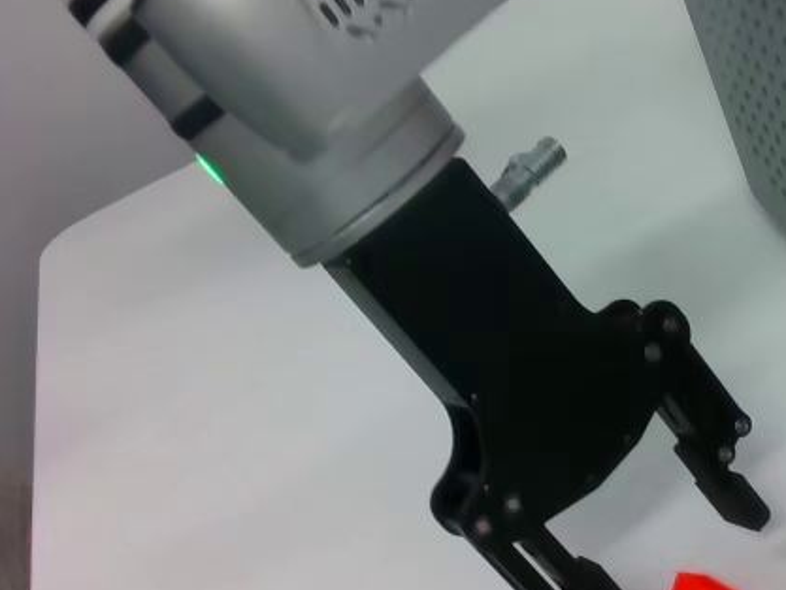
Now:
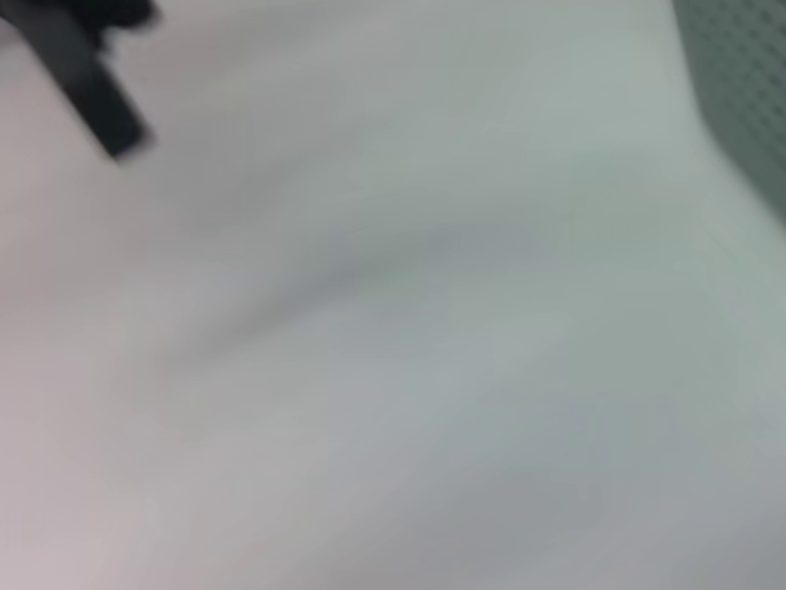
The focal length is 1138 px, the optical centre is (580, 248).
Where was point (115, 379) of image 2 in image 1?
[279, 446]
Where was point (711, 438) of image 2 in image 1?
[775, 455]
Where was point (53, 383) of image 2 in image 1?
[227, 453]
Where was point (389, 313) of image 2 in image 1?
hidden
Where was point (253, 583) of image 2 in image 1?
out of view
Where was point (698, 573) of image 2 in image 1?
[770, 561]
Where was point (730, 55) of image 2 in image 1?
[769, 142]
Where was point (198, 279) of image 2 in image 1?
[339, 360]
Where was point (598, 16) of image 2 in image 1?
[660, 116]
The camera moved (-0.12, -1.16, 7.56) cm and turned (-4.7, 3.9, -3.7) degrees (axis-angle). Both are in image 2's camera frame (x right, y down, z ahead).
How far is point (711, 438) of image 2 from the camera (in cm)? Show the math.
Match in image 1: (775, 455)
Lens distortion: small
Without the rotation = (775, 455) rotated by (4.7, -3.9, 3.7) degrees = (684, 368)
Disparity in y = 368 - 438 = -70 px
Pixels from centre = 368 - 248 = 120 px
Depth = (focal length * move down - pixels from centre * move ahead) / disparity = (1138 * (-1.16) - 120 * 7.56) / (-70) = (-1320.08 - 907.2) / (-70) = -2227.28 / (-70) = 31.8 cm
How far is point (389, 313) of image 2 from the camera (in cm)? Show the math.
Match in image 1: hidden, so can't triangulate
Depth by eye ~ 39.2 cm
